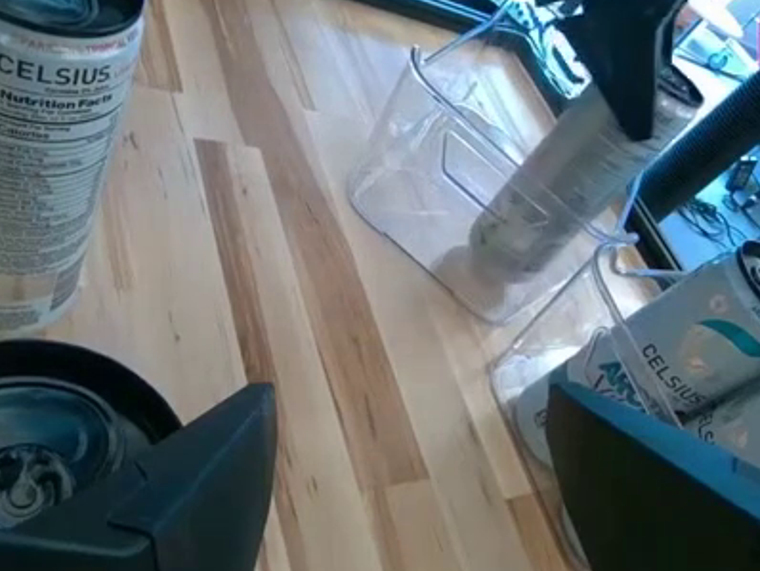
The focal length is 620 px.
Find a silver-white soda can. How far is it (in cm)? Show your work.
Pixel: (739, 319)
Endpoints: (692, 273), (750, 381)
Size in the image = sqrt((750 - 692)^2 + (381 - 273)^2) = 123 px
True size: about 5.2 cm
Distance = focal length * true size / size in the image = 620 * 5.2 / 123 = 26.2 cm
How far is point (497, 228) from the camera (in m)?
0.396
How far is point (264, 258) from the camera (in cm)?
35.5
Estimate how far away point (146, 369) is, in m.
0.284
